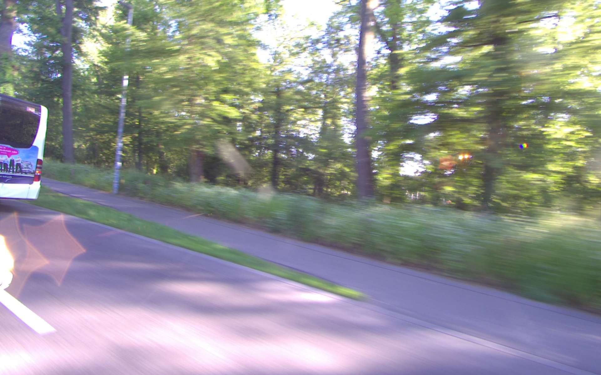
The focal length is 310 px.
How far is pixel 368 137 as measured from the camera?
10.7 meters

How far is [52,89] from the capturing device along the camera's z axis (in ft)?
69.5

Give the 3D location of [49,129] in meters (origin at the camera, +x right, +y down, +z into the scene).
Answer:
(-6.30, -1.59, 7.71)

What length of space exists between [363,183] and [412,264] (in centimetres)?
635

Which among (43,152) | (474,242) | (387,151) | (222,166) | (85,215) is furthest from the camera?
(222,166)

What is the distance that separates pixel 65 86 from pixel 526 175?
88.0 feet

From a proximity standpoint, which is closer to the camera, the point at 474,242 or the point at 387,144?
the point at 474,242

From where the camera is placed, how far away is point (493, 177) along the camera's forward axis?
10.7 m

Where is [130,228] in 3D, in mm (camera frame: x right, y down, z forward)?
(-4257, 781, 7679)

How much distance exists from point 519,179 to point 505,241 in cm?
778

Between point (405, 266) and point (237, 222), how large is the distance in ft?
18.5

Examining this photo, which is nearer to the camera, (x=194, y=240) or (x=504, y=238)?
(x=504, y=238)

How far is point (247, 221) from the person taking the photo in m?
10.0

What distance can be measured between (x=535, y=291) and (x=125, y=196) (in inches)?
619

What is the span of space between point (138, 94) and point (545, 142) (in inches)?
569

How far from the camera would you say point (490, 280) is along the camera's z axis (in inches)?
239

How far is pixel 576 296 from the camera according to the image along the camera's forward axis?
17.2 feet

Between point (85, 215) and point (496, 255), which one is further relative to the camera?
point (85, 215)

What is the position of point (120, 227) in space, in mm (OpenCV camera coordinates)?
(-4660, 775, 7923)

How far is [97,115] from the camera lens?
2915 cm

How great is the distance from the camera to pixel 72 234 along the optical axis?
670 cm

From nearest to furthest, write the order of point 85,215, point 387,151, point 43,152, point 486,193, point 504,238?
point 504,238
point 43,152
point 85,215
point 486,193
point 387,151

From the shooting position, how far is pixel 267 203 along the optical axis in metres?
9.91
